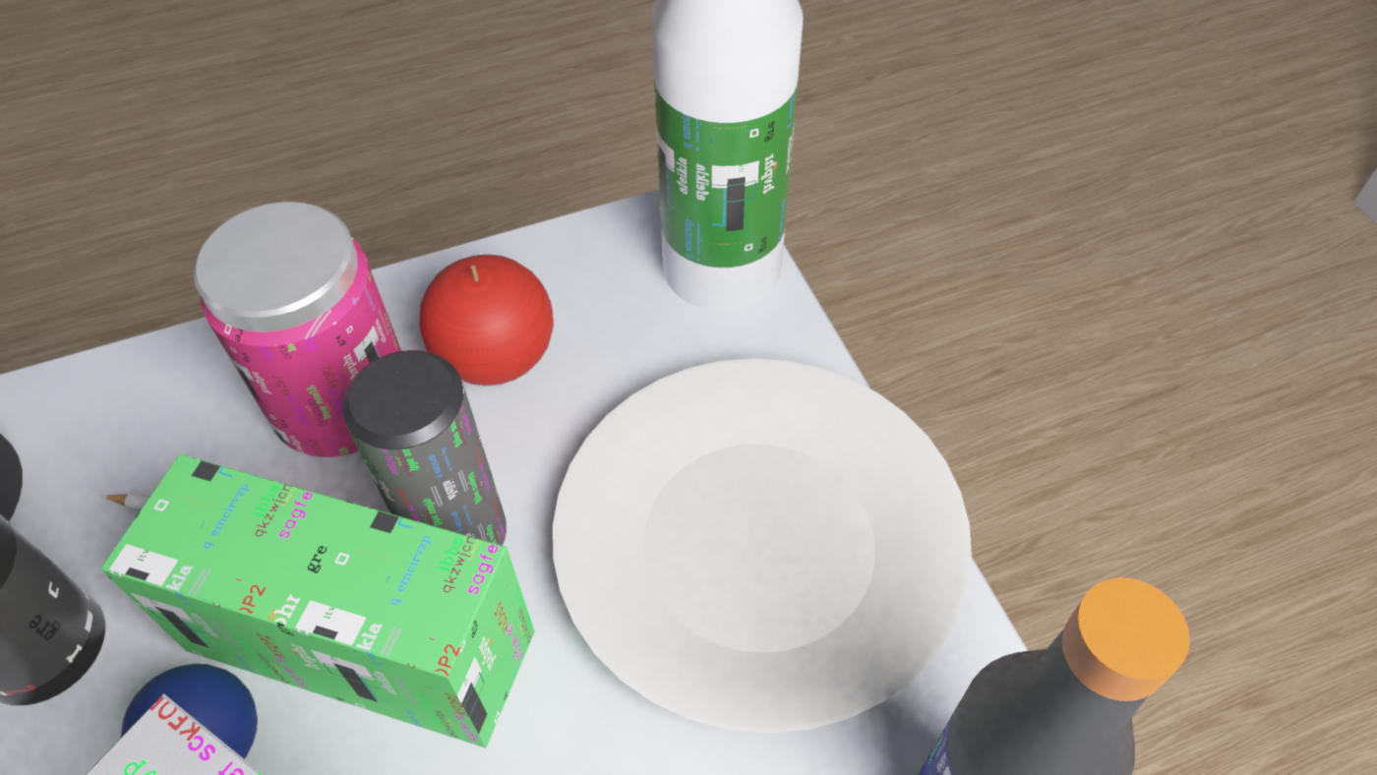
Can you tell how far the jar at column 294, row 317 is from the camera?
Around 20.0 in.
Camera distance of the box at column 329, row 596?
Around 17.8 in.
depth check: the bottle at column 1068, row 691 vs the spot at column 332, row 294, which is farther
The spot at column 332, row 294.
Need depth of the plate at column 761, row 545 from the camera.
Around 22.3 in.
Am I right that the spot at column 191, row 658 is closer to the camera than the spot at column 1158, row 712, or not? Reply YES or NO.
YES.
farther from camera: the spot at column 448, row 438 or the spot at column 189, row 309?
The spot at column 189, row 309.
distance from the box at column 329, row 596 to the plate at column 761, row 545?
Around 8.7 in.
